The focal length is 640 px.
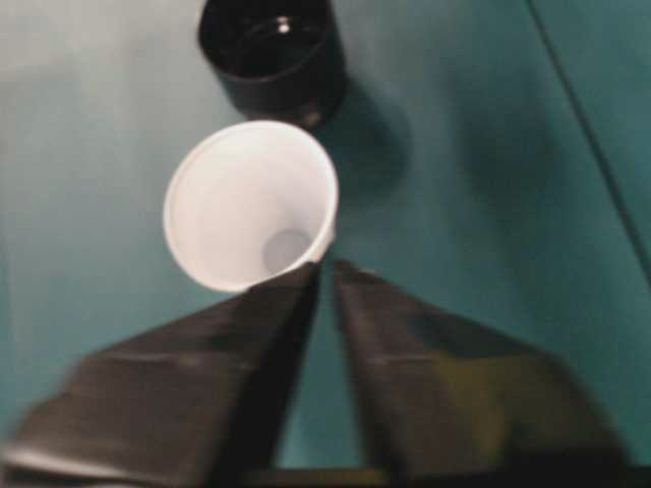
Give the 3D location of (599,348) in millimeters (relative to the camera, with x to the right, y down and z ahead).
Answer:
(126, 36, 306)

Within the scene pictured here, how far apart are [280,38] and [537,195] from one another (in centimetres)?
17.5

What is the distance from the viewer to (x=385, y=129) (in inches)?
14.19

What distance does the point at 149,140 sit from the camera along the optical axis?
38.4 cm

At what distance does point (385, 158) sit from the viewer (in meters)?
0.355

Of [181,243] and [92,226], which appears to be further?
[92,226]

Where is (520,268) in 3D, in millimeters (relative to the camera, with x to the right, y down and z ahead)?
(93, -3, 324)

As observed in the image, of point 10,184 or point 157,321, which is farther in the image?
point 10,184

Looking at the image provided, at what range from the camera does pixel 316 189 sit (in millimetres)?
303

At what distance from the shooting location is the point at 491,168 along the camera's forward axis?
34.3cm

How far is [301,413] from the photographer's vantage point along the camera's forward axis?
320mm

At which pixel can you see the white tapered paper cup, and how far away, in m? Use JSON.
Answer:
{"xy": [251, 204], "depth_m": 0.332}

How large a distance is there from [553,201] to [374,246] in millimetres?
96

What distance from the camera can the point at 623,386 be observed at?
0.299 m

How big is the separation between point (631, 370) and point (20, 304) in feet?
1.082

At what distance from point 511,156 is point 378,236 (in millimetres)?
84

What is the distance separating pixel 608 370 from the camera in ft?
0.991
